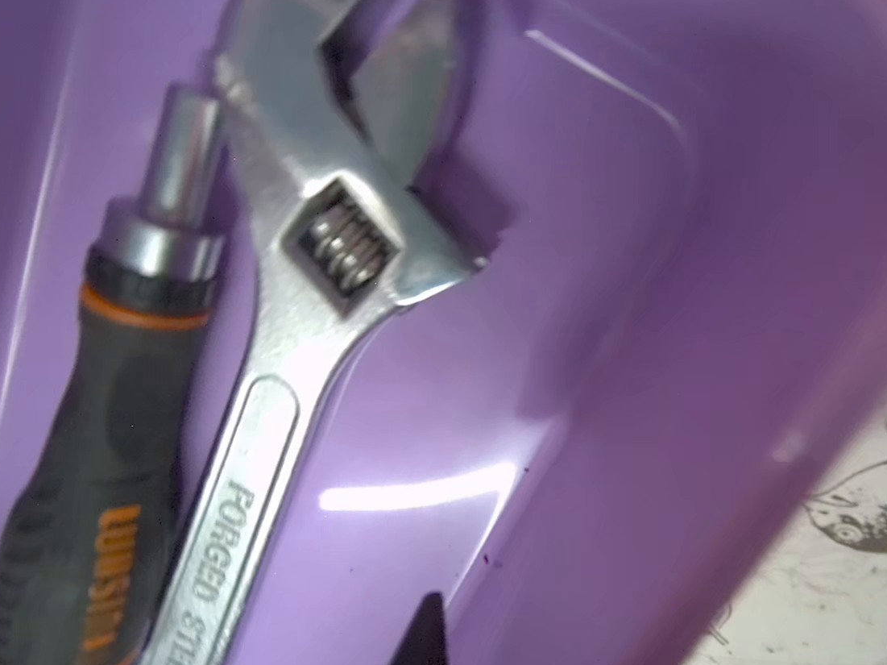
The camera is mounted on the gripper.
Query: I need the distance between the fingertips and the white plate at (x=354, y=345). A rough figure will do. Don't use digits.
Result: No white plate visible
